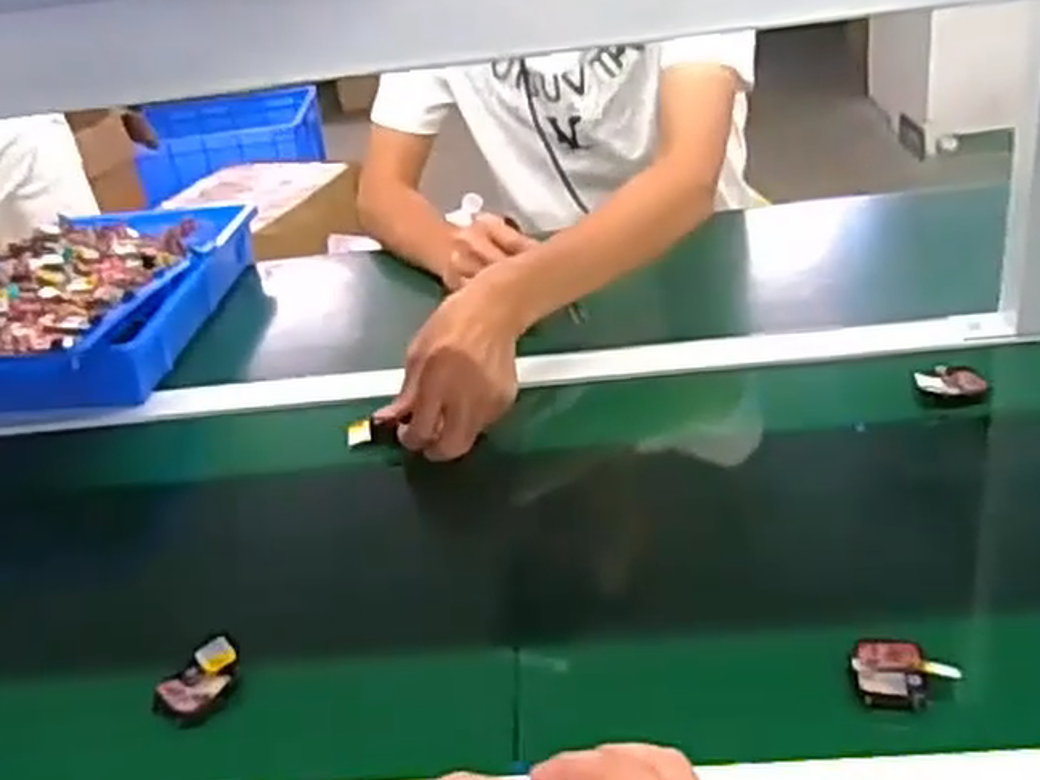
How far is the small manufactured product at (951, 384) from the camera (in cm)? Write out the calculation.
Edges: (913, 385), (990, 385)
Physical size ≈ 5.8 cm
Apparent size = 990 - 913 = 77 px
Focal length ≈ 1110 px
Distance = focal length * physical size / apparent size = 1110 * 5.8 / 77 = 83.6 cm
